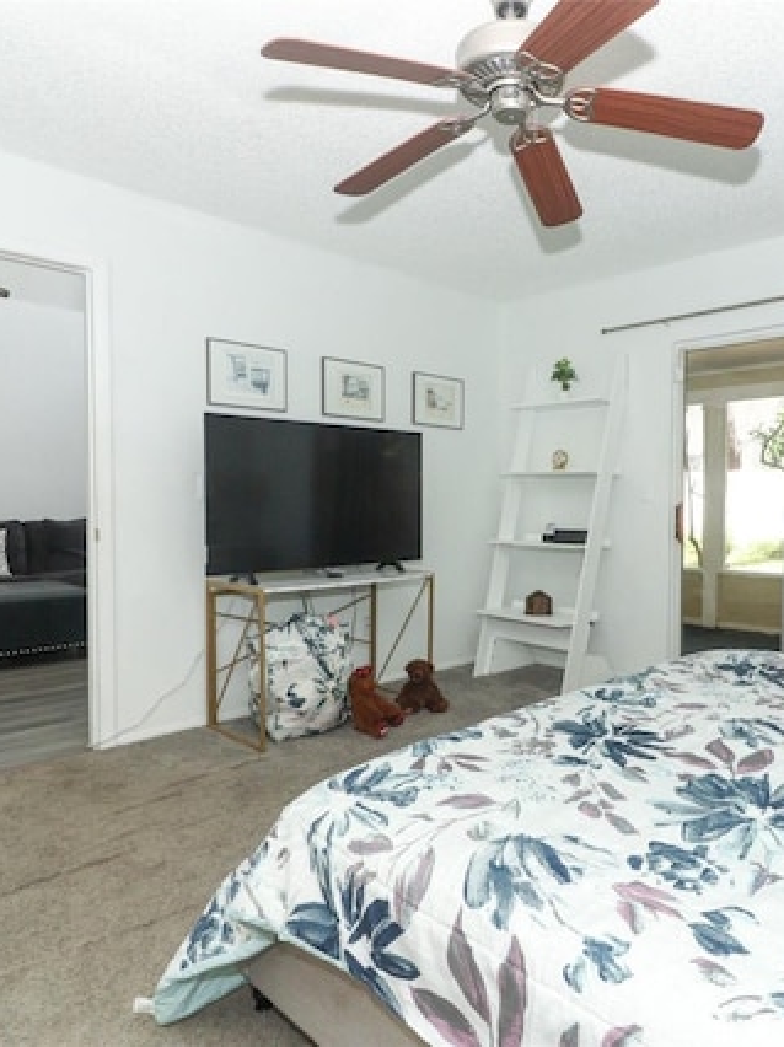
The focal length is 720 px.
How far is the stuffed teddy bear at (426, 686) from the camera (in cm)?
365.6
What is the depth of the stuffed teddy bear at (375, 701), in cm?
336.3
